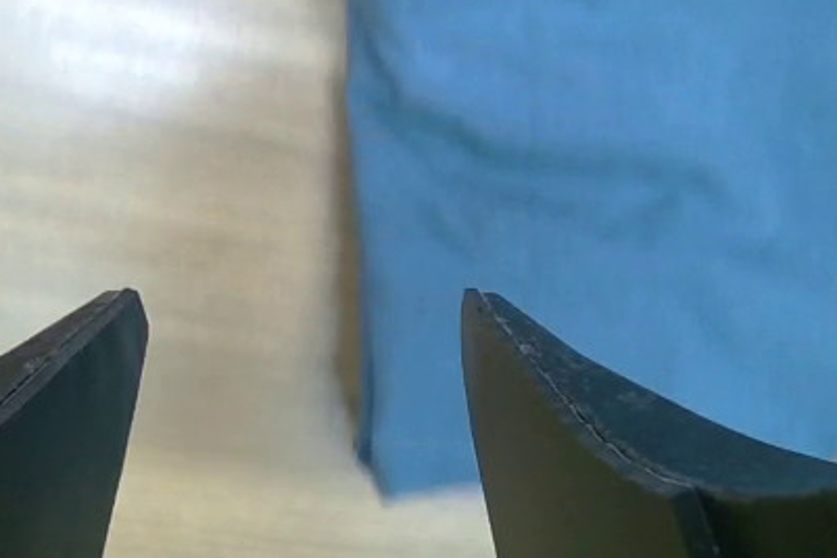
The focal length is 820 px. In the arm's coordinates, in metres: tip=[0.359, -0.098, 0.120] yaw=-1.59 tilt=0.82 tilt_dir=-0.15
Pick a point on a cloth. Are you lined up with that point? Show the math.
Cloth: pixel (673, 17)
Going straight down, the gripper lands at: (265, 243)
Error right in the image ≈ 0.128 m
Error up in the image ≈ 0.070 m
Image right, in the arm's axes = (cos(yaw), sin(yaw)) = (cos(-1.59), sin(-1.59)) = (-0.019, -1.000)
Image up, in the arm's axes = (-sin(yaw), cos(yaw)) = (1.000, -0.019)
Move = error right × image right + error up × image up = 0.128 × (-0.019, -1.000) + 0.070 × (1.000, -0.019) = (0.068, -0.129) m
Target = tip + move = (0.359, -0.098) + (0.068, -0.129) = (0.427, -0.227) m
Distance to move = √(0.068² + (-0.129)²) = 0.146 m
Lined up (within 0.02 m)? 0.146 ≥ 0.02, so no
